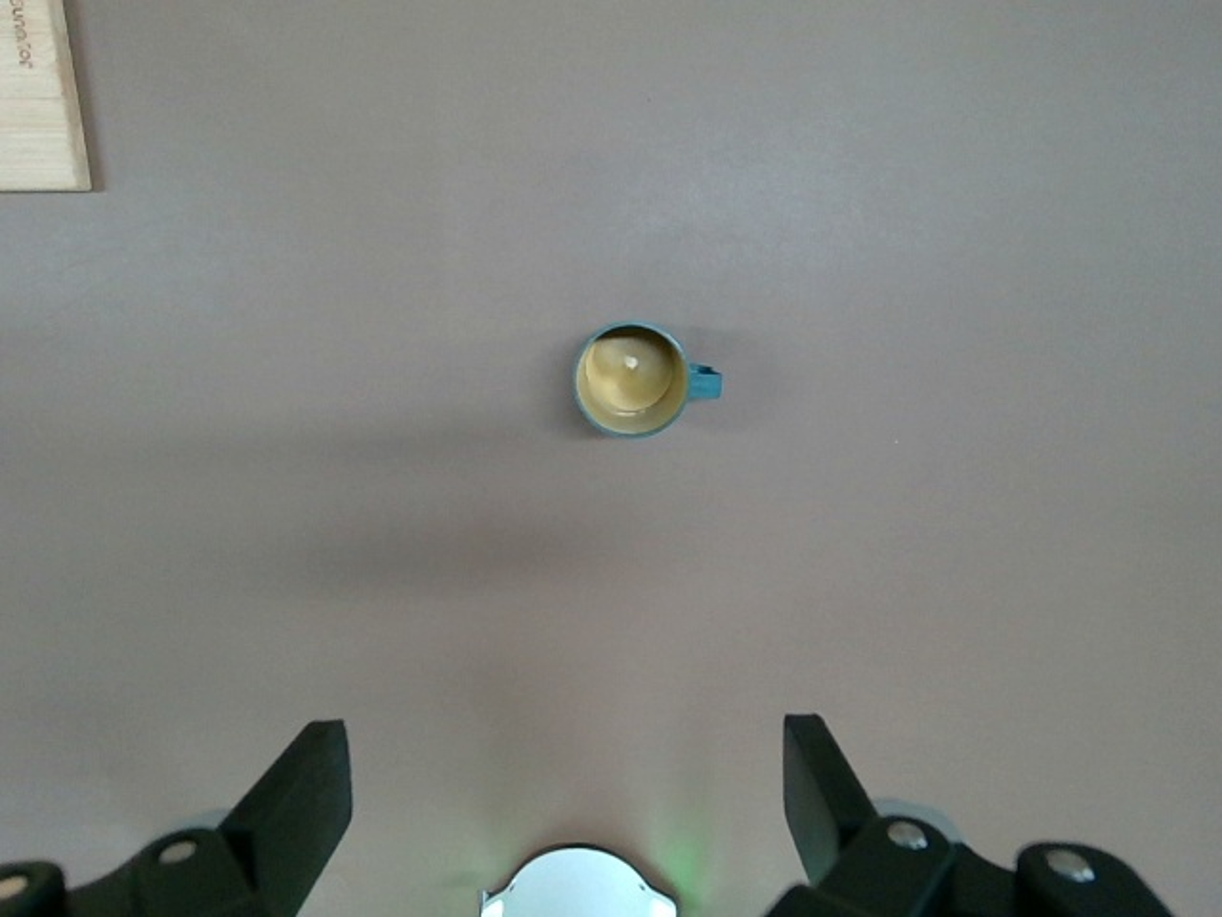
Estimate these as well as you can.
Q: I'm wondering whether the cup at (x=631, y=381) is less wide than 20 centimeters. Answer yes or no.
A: Yes
